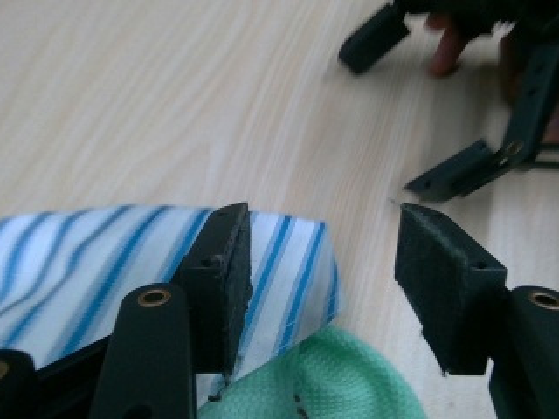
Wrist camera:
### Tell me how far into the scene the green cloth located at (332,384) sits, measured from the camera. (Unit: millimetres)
146 millimeters

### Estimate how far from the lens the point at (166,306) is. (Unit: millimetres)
66 millimeters

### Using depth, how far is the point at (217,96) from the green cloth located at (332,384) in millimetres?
166 millimeters

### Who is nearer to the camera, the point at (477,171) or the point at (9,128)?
the point at (477,171)

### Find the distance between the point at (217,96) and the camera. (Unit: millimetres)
224 millimeters

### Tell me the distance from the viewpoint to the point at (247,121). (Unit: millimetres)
215 millimeters

